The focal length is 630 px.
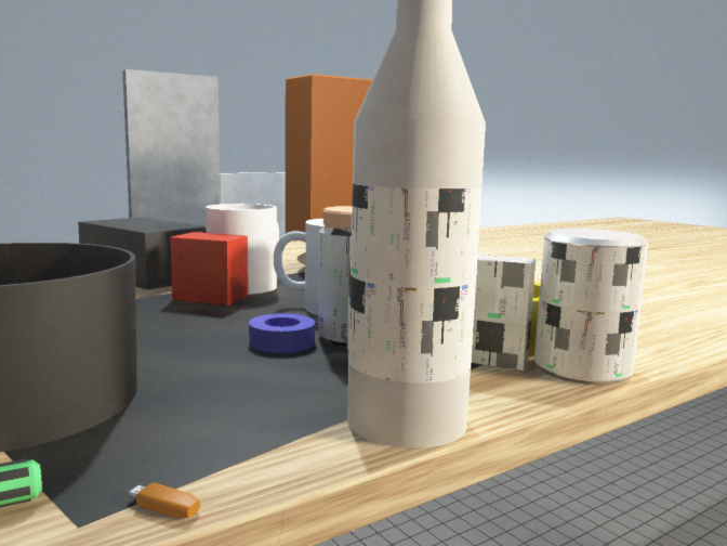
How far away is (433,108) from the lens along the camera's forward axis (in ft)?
1.10

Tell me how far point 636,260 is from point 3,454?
432 mm

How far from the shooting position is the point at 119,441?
1.190 ft

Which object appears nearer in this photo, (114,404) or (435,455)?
(435,455)

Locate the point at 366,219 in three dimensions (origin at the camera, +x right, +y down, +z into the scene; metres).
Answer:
(0.001, -0.030, 0.358)

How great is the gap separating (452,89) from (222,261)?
1.318 feet

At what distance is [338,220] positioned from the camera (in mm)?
534

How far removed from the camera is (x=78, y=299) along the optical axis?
1.176 ft

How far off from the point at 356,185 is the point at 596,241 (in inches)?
7.88

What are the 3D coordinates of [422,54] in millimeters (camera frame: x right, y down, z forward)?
(32, -118, 342)

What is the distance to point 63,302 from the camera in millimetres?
351

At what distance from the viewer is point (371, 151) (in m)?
0.35

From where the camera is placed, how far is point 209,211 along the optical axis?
2.429 ft

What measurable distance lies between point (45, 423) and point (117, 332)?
6.7cm

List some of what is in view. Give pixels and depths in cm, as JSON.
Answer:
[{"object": "can", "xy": [590, 304], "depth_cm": 47.0}, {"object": "block", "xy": [209, 268], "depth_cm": 68.5}]

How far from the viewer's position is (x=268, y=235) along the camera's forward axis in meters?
0.75
